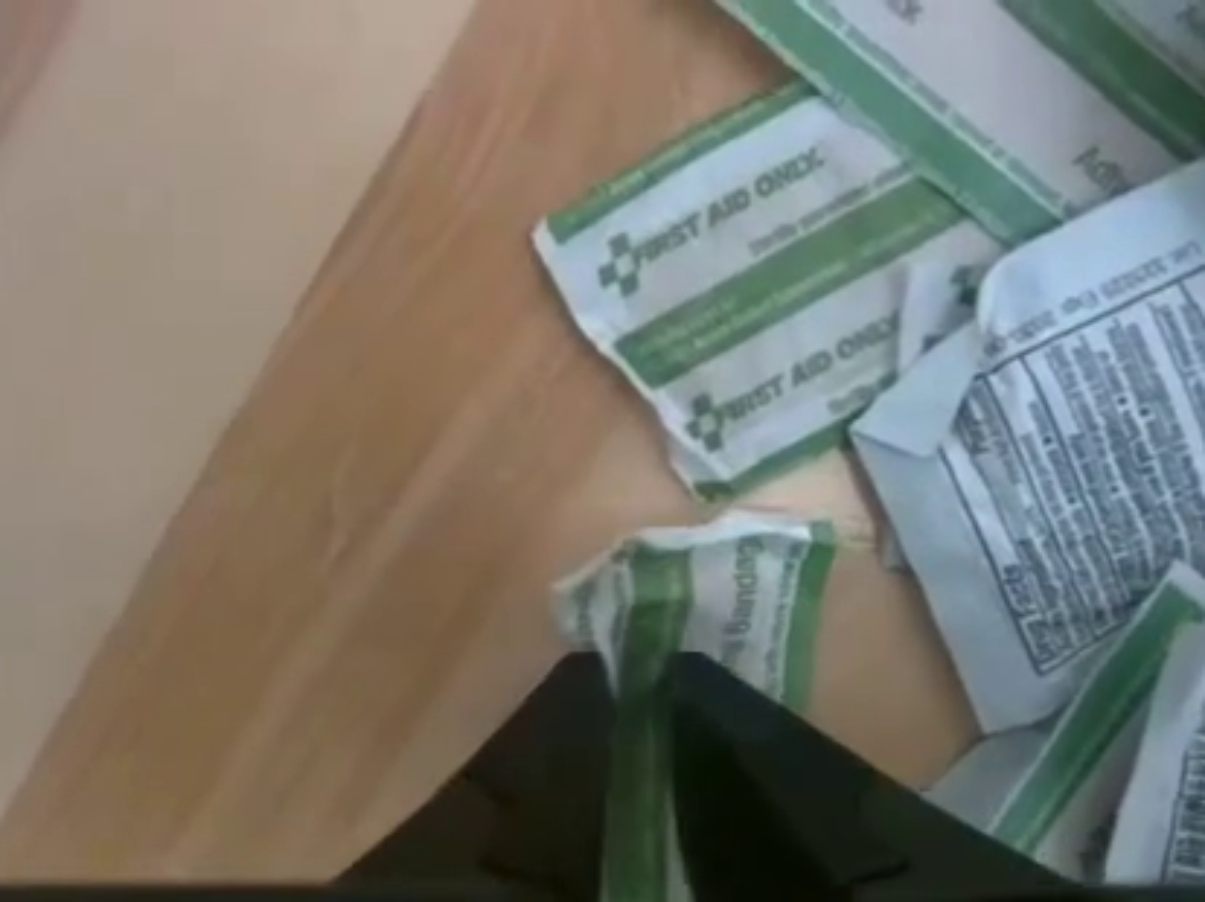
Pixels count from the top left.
Q: If you convert top-origin pixel y to y-up coordinates using y' = height - y, which has the larger y', the green-and-white packet at pixel (732, 257) or the white packet at pixel (1171, 434)?
A: the green-and-white packet
Q: If an outpainting tool extended the scene outward past the green-and-white packet at pixel (732, 257), away from the white packet at pixel (1171, 434), which border would grow, right or left?
A: left
Q: After flipping this image so top swaps with bottom, is the white packet at pixel (1171, 434) on the right or left?
A: right
Q: Discarding the one that sits higher in the picture, which of the green-and-white packet at pixel (732, 257) or the white packet at pixel (1171, 434) is kept?
A: the white packet
